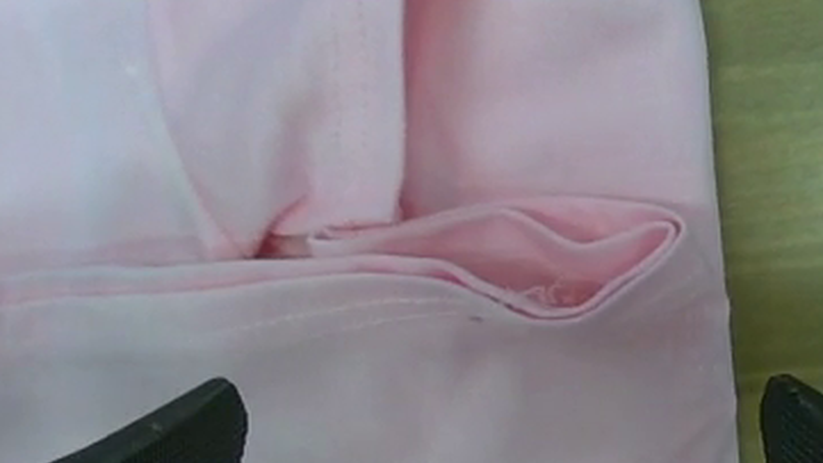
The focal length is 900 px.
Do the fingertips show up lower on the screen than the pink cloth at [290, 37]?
yes
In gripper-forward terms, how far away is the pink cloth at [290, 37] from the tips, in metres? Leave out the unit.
0.088
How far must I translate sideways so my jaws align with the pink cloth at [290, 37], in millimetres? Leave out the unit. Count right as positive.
-47
